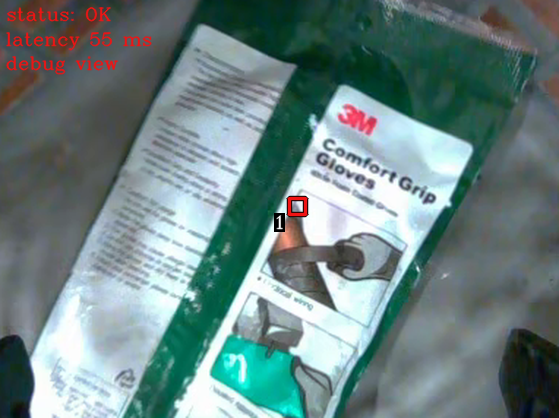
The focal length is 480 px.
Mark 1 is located 4.3 inches from the end effector's fingertips.
